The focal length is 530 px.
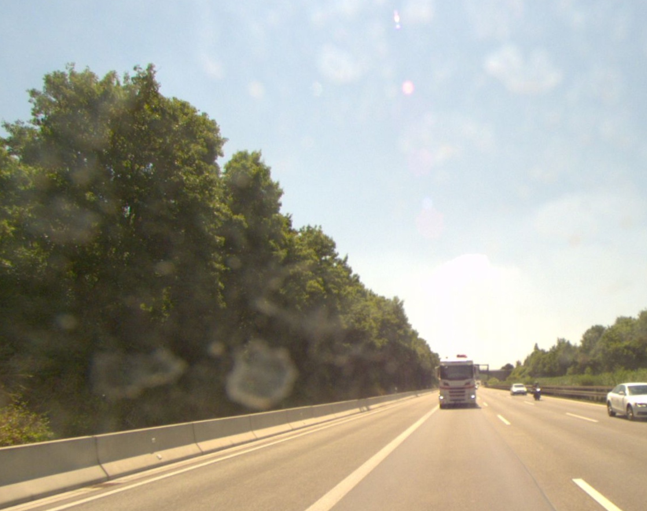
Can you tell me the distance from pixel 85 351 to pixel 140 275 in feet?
9.68

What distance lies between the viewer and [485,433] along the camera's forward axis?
16.0 meters

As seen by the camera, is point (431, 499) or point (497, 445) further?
point (497, 445)

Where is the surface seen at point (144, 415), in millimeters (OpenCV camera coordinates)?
(-5629, 5251, 18370)

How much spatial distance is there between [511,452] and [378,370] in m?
56.8

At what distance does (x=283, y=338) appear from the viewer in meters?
37.0

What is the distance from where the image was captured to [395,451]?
41.5 feet

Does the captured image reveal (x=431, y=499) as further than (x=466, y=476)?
No

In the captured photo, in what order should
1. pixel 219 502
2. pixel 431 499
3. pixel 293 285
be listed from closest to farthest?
pixel 431 499
pixel 219 502
pixel 293 285

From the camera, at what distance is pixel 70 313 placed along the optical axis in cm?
1868

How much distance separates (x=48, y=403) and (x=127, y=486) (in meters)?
6.62

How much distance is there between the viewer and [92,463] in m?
10.2

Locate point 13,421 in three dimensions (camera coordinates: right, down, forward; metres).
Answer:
(-6.87, 3.92, 13.65)

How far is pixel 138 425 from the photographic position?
17055mm

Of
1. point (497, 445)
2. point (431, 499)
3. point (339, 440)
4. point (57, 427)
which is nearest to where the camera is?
point (431, 499)

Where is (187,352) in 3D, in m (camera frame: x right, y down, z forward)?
(-5.90, 4.53, 25.93)

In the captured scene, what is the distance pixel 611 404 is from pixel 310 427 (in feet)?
42.5

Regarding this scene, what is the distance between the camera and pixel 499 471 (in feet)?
28.8

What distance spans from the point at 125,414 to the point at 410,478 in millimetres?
11827

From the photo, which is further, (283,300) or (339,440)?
(283,300)

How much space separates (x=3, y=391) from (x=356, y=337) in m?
34.4

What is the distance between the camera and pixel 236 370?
28543 millimetres

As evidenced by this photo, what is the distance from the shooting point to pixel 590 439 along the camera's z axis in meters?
12.7
